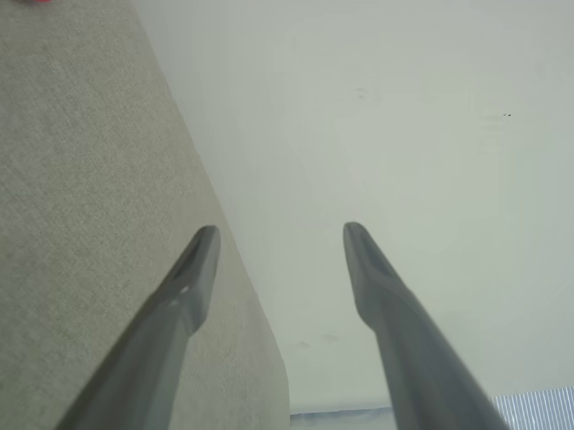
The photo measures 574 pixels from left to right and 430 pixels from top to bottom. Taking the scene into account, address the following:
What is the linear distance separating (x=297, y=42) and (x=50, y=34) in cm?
38.4

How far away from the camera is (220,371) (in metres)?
0.342

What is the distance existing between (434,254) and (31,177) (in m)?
0.807

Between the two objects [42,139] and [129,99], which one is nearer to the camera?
[42,139]

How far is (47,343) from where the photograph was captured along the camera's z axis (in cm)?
16.0

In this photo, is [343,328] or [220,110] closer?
[220,110]

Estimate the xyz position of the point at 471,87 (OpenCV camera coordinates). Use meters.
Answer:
(0.327, -0.227, 0.543)

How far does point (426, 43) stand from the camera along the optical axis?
0.500m

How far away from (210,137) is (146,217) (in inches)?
14.23

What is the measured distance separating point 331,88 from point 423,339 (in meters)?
0.537

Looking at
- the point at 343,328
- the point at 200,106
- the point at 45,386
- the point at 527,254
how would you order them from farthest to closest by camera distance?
the point at 343,328
the point at 527,254
the point at 200,106
the point at 45,386

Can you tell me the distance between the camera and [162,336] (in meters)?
0.071

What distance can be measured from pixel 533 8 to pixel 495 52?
0.080m

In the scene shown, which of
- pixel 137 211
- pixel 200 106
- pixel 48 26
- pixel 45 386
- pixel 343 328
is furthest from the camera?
pixel 343 328

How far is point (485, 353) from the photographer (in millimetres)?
965

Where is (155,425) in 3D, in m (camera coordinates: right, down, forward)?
(-0.026, 0.043, 0.063)

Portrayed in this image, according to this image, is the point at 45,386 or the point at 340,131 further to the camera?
the point at 340,131

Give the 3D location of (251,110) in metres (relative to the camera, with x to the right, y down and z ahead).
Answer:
(-0.063, -0.185, 0.559)

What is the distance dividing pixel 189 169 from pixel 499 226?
2.373ft

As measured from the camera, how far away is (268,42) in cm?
49.7

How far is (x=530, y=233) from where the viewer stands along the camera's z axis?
29.52 inches

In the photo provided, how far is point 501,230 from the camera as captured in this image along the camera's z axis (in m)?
0.741

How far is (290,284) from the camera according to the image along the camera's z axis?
83.1cm
